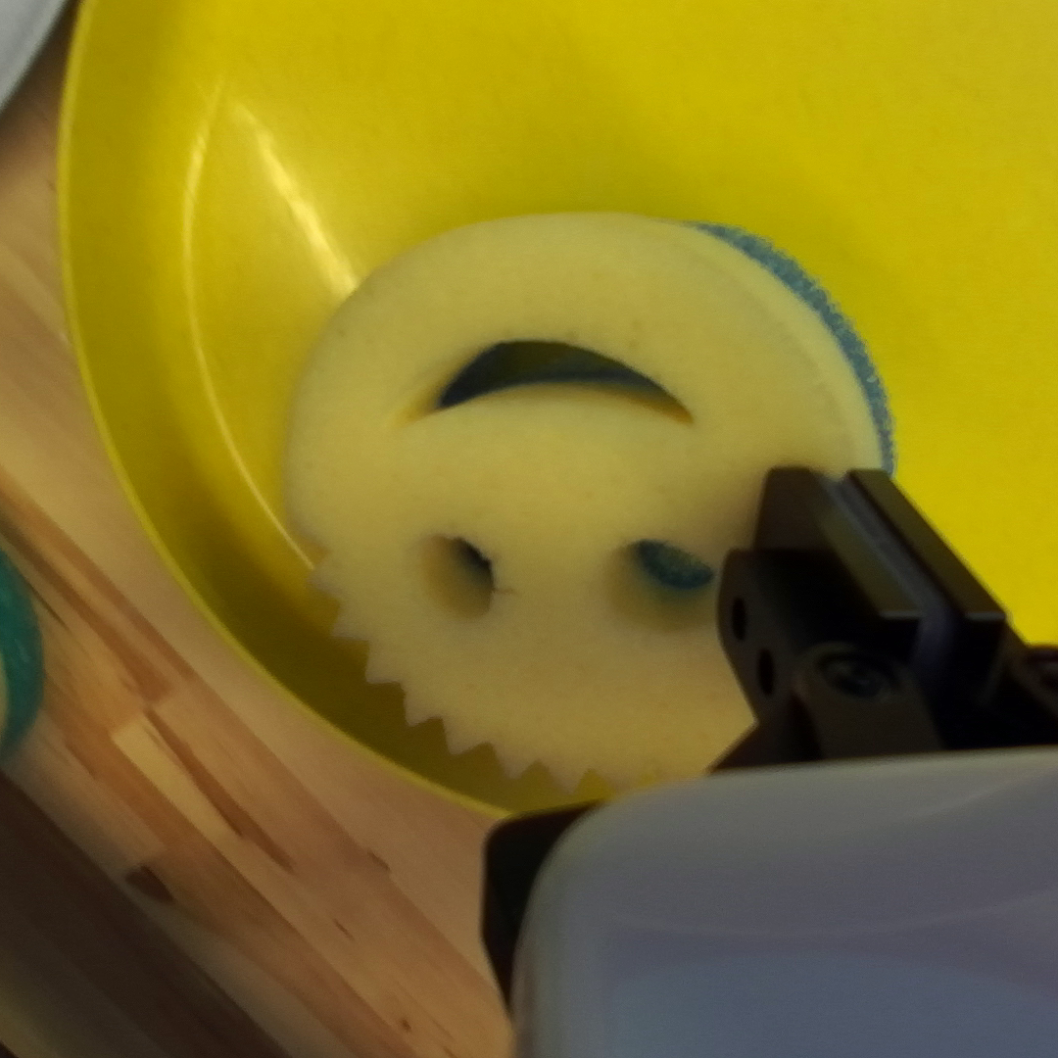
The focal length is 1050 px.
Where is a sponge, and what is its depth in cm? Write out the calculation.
Position in the image: (579, 365)
Edges: (429, 718), (704, 225)
Apparent size = √((704 - 429)² + (718 - 225)²) = 565 px
True size ≈ 9.5 cm
Depth = focal length · true size / apparent size = 1050 · 9.5 / 565 = 17.7 cm
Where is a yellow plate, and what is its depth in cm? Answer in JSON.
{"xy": [1036, 167], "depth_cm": 19.0}
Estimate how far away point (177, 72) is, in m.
0.206
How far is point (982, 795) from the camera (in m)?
0.077
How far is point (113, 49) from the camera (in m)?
0.194
